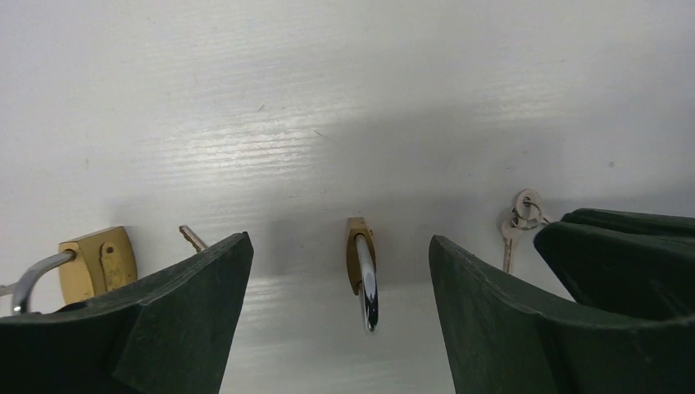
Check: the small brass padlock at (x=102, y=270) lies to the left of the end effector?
Yes.
